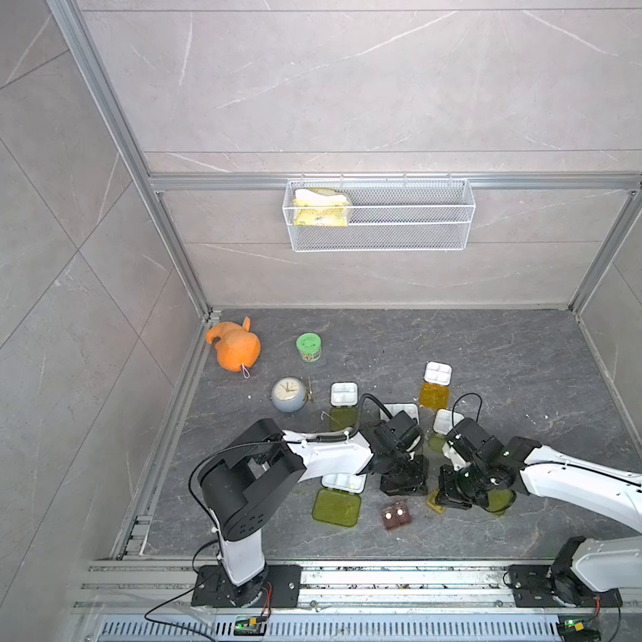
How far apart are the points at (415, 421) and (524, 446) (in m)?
0.190
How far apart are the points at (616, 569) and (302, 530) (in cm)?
56.5
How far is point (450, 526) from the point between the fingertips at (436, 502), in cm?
6.1
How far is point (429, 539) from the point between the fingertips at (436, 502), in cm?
7.4
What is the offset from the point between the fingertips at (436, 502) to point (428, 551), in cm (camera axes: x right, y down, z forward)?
-2.0, 8.9, -3.0
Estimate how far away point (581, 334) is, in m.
1.223
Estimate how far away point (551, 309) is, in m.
1.257
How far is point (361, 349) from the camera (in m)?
1.134
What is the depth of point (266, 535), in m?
0.818
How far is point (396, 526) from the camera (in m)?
0.818
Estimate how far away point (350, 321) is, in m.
1.204
